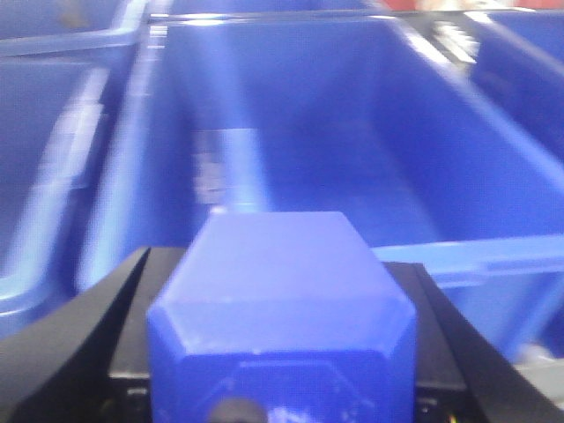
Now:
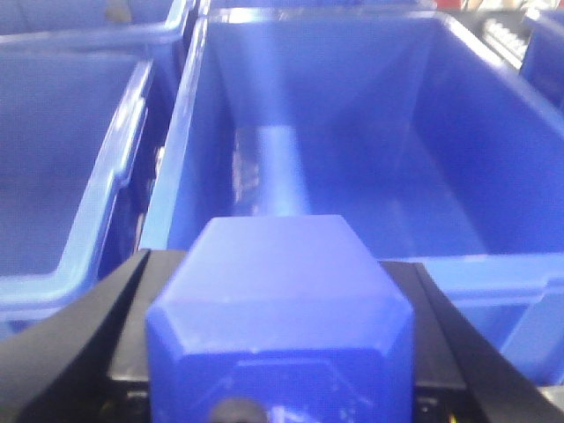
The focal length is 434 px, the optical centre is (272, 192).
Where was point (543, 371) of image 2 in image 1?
hidden
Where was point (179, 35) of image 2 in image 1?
[134, 40]
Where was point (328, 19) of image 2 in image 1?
[284, 22]
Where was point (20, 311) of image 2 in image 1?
out of view
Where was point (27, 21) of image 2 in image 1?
out of view
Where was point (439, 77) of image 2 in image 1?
[392, 76]
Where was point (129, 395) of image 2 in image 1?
on the gripper
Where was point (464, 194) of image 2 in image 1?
[420, 188]
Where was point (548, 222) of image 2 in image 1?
[496, 211]
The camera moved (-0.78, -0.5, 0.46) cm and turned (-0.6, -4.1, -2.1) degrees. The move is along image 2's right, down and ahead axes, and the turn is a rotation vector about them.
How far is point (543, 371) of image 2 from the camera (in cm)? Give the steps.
In image 1: hidden, so can't triangulate
Depth ≈ 33.7 cm
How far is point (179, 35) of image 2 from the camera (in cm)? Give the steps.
In image 1: (134, 40)
Lens distortion: small
With the camera's turn undone = (134, 40) rotated by (0.6, 4.1, 2.1) degrees = (173, 34)
Parallax in x = 173 − 179 = -6 px, too small to triangulate
Depth ≈ 52.2 cm
